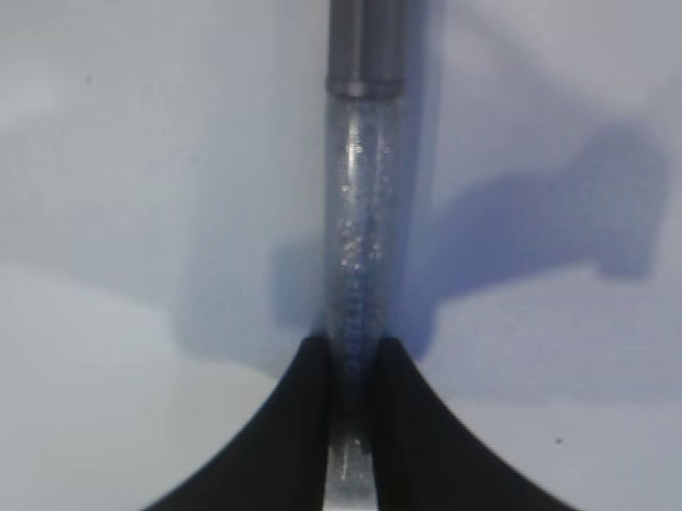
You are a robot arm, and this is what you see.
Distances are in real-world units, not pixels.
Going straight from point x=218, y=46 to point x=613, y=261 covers 9 cm.
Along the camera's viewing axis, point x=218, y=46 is 9 cm out.
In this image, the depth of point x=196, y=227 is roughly 11 cm.
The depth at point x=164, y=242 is 11 cm.
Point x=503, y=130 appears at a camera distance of 10 cm.
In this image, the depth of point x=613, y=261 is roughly 11 cm.
